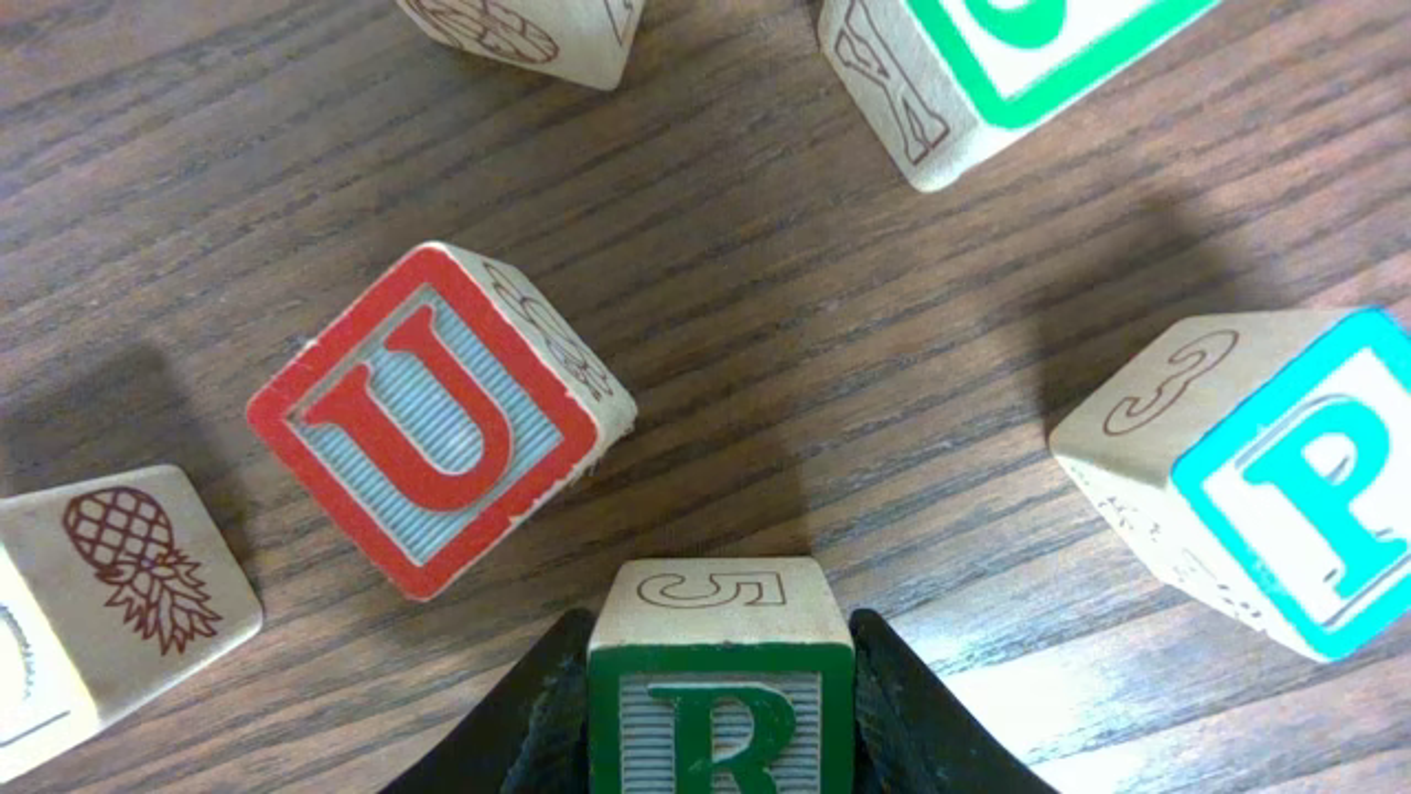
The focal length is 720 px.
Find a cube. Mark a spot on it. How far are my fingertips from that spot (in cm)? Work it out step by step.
Where the fingertips would meet: at (703, 650), depth: about 9.5 cm
Cube: at (722, 640), depth: about 7.5 cm
Forward = object depth - fingertip depth = 7.5 - 9.5 = -2.0 cm
Right of the fingertips: about 0.2 cm
Down from the fingertips: about -0.8 cm
Total distance = sqrt(forward^2 + right^2 + down^2) = sqrt((-2.0)^2 + 0.2^2 + (-0.8)^2) = 2.2 cm
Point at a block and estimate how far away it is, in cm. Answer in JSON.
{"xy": [1231, 451], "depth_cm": 7.7}
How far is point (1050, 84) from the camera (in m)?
0.074
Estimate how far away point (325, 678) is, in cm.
11.1
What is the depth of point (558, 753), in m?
0.076
